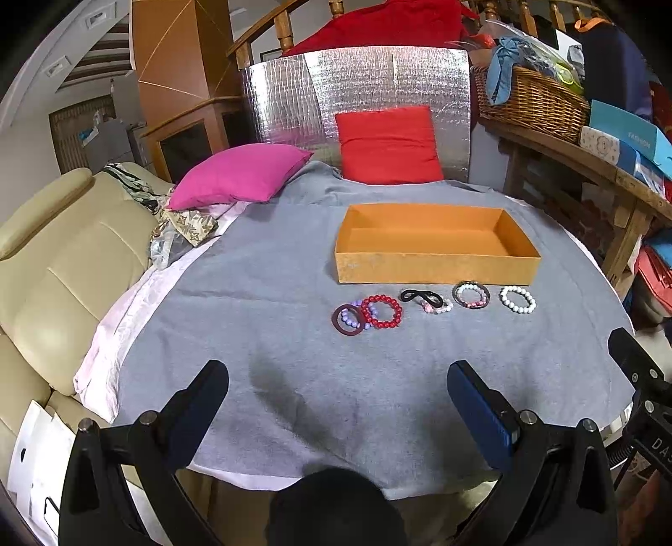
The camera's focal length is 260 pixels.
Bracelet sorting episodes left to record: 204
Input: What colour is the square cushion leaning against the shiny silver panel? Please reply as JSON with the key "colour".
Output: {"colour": "red"}
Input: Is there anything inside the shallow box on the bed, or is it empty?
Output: It's empty
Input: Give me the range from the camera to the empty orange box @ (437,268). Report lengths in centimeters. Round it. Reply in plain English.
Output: 39 centimeters.
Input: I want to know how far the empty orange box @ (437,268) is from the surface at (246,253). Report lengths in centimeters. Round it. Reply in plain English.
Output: Close to 42 centimeters.
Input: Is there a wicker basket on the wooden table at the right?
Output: Yes, a wicker basket sits on the wooden table at the right.
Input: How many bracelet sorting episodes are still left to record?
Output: There are 204 episodes left to record.
